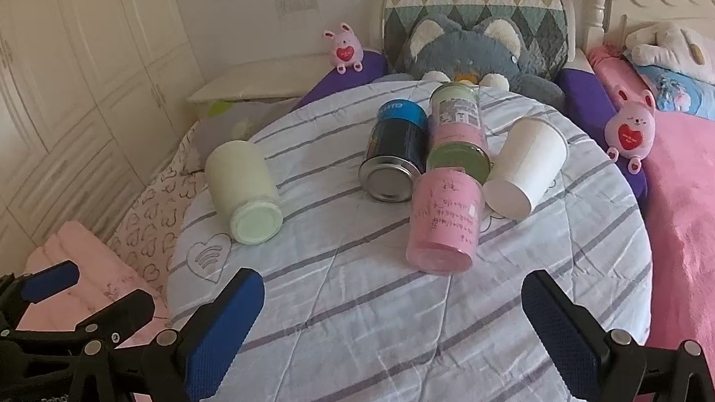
(1) If the white paper cup at pixel (531, 159) and the grey plush cat at pixel (490, 53) swapped places, would the white paper cup at pixel (531, 159) look smaller to the camera afterward?
Solution: yes
(2) Reading the picture upward from its lower edge, which comes last, the pink cylinder at pixel (448, 200) or the grey plush cat at pixel (490, 53)?
Solution: the grey plush cat
(3) If you stood in front of the camera, facing it, which way, left or right, would you turn your head to look straight at the white paper cup at pixel (531, 159)?
Solution: left
(4) If someone said the dark can at pixel (392, 164) is nearer the camera than the grey plush cat at pixel (490, 53), would they be right or wrong?
Solution: right
(5) If the hand sits mid-frame, which side of it, left or right, has less room to spare because of the white paper cup at pixel (531, 159)?
Solution: right
